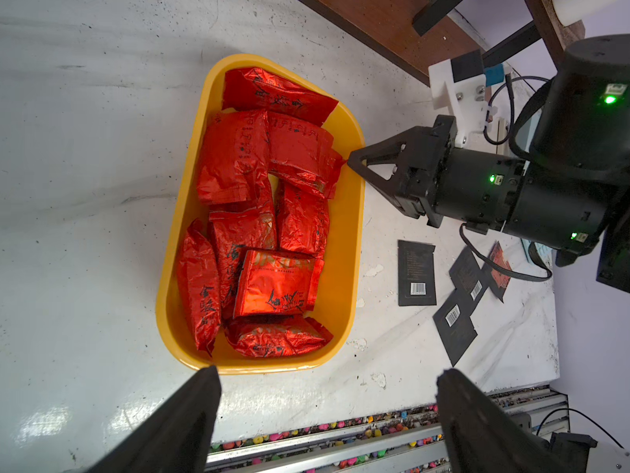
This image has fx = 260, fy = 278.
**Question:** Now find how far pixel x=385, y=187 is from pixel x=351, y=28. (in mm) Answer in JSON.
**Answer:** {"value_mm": 272}

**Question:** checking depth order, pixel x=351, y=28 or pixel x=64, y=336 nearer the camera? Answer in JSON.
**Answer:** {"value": "pixel x=64, y=336"}

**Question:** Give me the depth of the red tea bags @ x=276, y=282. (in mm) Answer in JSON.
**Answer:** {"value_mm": 246}

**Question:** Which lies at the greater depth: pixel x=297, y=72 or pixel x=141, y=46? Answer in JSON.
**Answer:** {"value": "pixel x=297, y=72"}

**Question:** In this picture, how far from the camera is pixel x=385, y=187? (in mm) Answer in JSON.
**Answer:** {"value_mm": 232}

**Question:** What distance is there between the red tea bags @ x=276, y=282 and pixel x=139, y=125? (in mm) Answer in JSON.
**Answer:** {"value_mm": 178}

